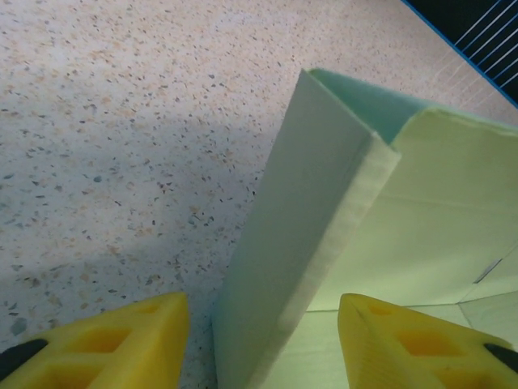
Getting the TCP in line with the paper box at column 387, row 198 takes 0.041 m right and 0.024 m up.
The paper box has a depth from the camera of 0.106 m.
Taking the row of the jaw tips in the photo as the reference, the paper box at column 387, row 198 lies above it.
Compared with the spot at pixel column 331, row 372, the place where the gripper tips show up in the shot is higher.
